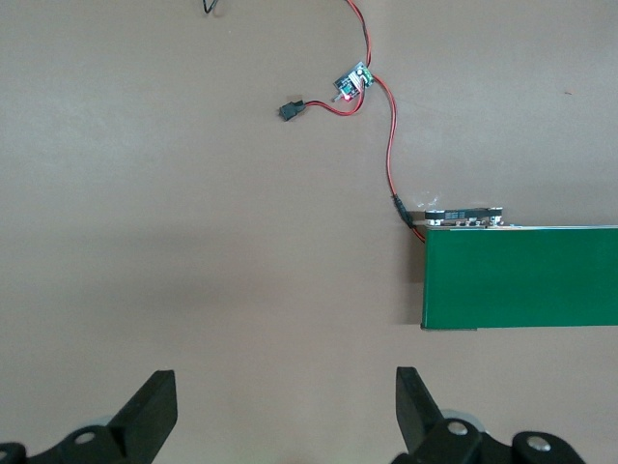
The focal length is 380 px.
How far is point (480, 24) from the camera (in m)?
0.542
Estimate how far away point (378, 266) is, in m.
0.608
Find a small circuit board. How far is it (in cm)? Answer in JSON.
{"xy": [357, 79], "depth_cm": 54.6}
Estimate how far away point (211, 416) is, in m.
0.658
